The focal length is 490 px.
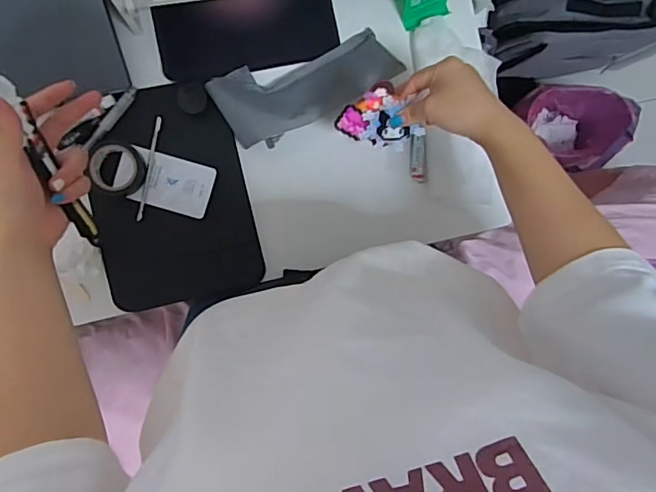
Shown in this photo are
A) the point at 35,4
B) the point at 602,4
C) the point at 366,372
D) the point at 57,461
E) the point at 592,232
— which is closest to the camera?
the point at 366,372

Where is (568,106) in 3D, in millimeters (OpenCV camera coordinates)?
(633, -368, 1299)

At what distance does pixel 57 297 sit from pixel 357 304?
0.25 m

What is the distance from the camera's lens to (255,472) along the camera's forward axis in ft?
0.69

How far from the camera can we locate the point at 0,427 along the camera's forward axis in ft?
1.14

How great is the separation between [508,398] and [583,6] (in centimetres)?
98.6

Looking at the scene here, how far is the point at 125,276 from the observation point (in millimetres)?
581

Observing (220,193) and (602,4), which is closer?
(220,193)

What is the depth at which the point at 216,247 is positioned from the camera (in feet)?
1.95

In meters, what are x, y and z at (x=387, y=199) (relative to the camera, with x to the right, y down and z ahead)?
(0.075, -0.058, 0.615)

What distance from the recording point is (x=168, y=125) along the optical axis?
0.57 metres

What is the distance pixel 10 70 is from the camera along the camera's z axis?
0.53 metres

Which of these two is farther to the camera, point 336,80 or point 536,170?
point 336,80

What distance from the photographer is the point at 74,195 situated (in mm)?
417

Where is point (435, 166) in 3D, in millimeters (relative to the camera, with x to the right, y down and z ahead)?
(130, -96, 599)

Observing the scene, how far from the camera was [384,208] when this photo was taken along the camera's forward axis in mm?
618

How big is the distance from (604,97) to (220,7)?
1002 millimetres

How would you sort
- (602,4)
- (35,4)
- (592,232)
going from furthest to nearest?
(602,4)
(35,4)
(592,232)

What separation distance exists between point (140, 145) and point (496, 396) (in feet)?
1.60

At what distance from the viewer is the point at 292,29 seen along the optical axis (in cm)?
58.5

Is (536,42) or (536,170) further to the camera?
(536,42)

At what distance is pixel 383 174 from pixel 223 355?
36.8 cm

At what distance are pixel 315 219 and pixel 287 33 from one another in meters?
0.22
